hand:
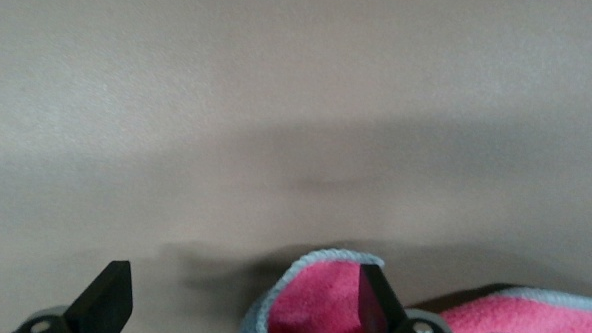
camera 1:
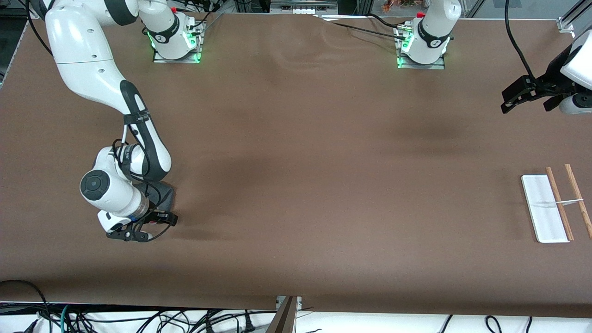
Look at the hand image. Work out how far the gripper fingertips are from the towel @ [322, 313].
roughly 3.7 cm

